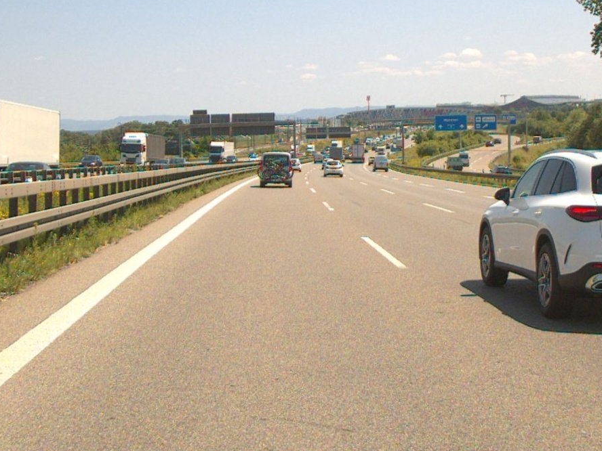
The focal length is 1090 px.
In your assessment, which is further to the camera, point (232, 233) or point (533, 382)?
point (232, 233)

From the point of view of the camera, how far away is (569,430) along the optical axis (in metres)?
6.41

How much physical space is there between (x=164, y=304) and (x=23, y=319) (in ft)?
5.68

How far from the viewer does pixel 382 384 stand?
762 centimetres

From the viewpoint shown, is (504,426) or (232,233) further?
(232,233)

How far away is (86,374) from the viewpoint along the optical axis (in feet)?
25.4

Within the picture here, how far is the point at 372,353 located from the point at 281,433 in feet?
8.79

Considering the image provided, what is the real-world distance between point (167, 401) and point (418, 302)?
5.48 metres

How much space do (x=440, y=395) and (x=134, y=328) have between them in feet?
12.0

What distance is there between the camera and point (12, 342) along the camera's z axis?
9.06m

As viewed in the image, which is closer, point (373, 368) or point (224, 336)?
point (373, 368)

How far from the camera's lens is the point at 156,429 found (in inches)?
248

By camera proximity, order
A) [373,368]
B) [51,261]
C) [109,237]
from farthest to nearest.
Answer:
[109,237]
[51,261]
[373,368]

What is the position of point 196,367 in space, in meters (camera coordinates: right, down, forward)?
(-0.78, 1.00, 8.15)

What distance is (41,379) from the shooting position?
7.63 metres

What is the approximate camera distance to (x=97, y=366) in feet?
26.6

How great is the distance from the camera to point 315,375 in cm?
794

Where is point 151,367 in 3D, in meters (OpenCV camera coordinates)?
(-1.11, 1.00, 8.16)

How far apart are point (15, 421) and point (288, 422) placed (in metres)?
1.60

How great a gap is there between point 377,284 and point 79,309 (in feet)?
13.4

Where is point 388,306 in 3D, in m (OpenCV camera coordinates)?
(0.92, 0.82, 11.70)

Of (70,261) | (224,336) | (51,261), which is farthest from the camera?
(70,261)

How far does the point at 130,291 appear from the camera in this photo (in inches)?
500
